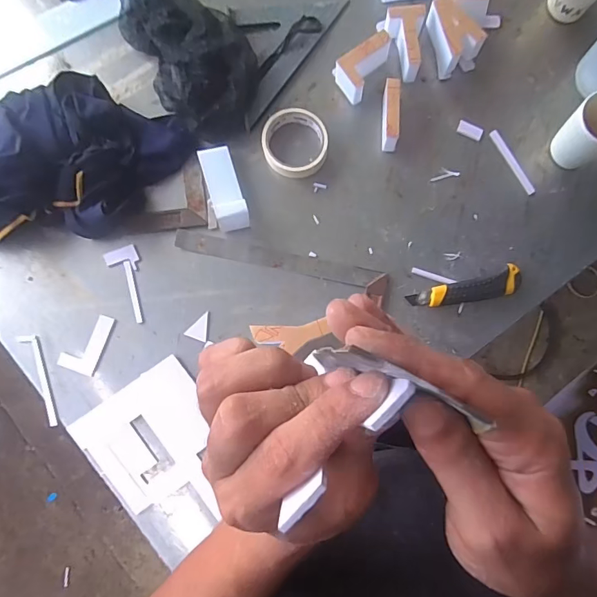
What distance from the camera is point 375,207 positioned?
2.118ft

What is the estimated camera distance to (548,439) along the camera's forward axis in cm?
14.8

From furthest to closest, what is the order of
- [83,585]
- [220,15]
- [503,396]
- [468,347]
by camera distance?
[83,585]
[220,15]
[468,347]
[503,396]

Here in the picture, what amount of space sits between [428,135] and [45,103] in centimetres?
51.5

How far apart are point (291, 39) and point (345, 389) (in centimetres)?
66.9

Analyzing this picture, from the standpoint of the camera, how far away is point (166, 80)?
0.66m

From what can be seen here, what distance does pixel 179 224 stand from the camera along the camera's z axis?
2.140 ft

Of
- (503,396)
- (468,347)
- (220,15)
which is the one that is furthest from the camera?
(220,15)

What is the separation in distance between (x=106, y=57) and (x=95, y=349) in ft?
1.36

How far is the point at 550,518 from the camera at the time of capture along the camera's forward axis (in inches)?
5.78

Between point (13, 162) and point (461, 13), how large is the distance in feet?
2.08

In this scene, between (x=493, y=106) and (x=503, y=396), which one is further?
(x=493, y=106)

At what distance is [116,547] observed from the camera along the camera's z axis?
1.34m

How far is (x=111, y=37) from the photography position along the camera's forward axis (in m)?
0.69

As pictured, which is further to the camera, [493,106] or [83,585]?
[83,585]

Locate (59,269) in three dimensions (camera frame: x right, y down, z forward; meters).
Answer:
(-0.322, -0.033, 0.651)

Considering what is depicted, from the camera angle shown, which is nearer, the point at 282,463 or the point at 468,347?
the point at 282,463

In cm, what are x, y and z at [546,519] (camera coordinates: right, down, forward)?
(9.4, 8.4, 14.7)

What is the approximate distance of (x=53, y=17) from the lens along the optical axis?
27.59 inches

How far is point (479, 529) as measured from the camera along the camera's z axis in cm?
14.9

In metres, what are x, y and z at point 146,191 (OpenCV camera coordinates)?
(-0.205, -0.142, 0.657)

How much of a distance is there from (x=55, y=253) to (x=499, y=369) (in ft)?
4.08

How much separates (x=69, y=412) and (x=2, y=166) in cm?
32.2
